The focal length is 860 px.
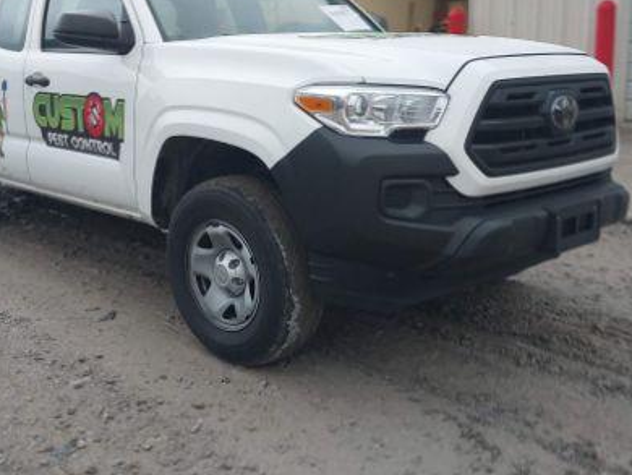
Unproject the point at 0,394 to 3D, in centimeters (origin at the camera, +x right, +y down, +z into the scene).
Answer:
(-143, 71, 385)

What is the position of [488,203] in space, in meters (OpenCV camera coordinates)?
(0.71, -0.14, 3.65)

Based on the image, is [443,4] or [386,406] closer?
[386,406]

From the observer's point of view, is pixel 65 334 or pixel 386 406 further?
pixel 65 334

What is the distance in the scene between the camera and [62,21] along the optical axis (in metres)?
4.32

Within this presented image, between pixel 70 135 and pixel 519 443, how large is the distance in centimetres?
302

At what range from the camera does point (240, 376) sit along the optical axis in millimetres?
4043

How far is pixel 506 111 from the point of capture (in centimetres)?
369

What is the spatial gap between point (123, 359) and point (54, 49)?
2.07 meters

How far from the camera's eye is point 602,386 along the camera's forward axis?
13.1 ft

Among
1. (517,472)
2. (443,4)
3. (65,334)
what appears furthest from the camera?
(443,4)

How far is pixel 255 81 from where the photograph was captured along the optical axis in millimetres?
3800

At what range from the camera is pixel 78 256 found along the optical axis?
5.94 m

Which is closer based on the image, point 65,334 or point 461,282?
point 461,282

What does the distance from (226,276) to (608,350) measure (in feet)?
6.27

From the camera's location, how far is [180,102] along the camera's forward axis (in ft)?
13.5

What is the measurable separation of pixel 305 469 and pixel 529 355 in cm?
151

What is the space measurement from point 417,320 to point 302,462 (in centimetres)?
162

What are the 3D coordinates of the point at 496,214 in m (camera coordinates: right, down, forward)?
(0.74, -0.10, 3.61)

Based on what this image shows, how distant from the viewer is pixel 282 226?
149 inches

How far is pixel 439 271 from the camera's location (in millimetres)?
3543

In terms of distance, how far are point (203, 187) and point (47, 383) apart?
1166 mm

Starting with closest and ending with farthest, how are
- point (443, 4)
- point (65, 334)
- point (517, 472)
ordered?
point (517, 472) < point (65, 334) < point (443, 4)
